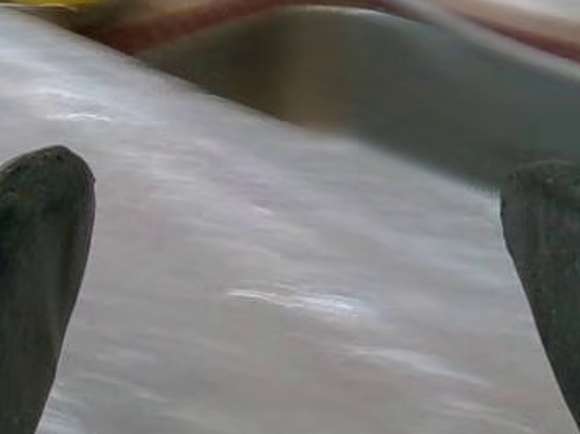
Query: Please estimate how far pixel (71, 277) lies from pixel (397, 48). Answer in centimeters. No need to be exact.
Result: around 50 cm
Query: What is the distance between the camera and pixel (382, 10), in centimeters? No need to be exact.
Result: around 55 cm
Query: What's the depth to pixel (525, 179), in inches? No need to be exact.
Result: around 4 in
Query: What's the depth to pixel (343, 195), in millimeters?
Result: around 215 mm
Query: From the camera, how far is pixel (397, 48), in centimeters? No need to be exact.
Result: around 55 cm
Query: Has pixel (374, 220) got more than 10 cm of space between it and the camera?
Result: yes
